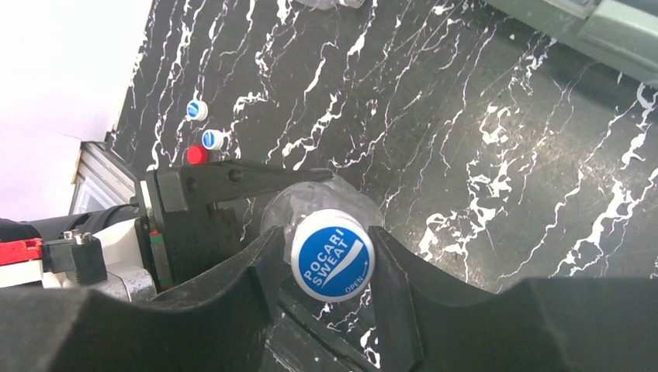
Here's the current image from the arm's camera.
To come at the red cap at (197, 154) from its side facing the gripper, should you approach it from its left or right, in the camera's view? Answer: right
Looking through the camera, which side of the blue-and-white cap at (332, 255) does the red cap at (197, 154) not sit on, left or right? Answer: right
